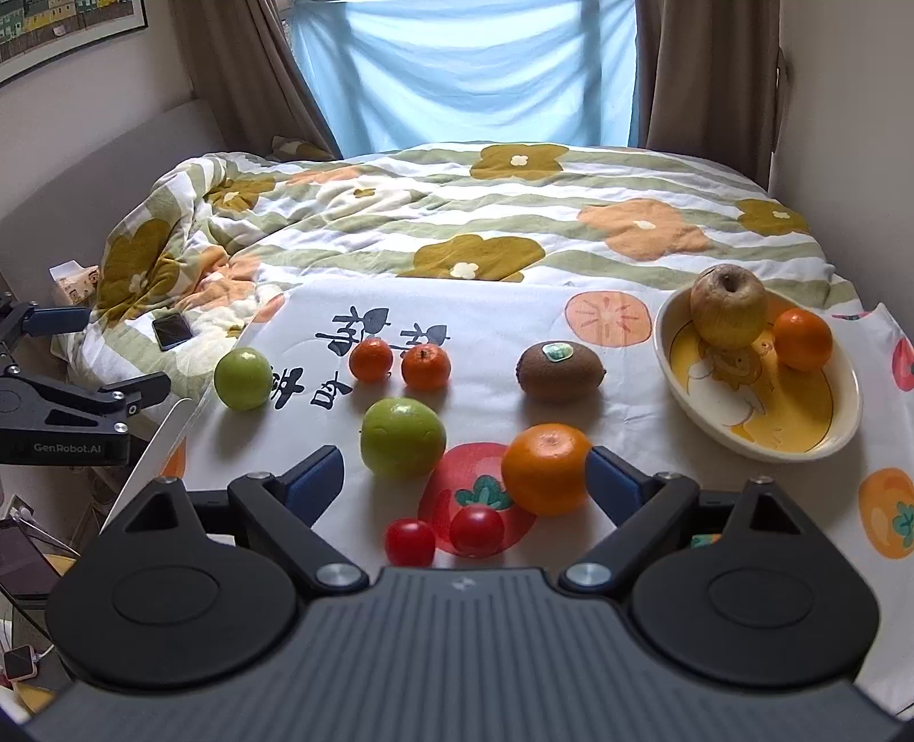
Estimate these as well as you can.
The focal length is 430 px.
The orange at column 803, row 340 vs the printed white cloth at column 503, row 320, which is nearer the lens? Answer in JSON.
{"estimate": "orange"}
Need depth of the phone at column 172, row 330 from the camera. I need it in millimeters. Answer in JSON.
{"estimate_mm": 767}
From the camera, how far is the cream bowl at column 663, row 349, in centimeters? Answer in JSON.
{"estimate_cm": 29.2}
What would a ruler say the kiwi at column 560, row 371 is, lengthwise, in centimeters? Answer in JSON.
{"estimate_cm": 6.5}
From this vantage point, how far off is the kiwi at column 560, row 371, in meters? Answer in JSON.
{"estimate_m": 0.293}
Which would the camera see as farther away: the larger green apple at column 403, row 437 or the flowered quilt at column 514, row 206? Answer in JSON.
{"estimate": "flowered quilt"}
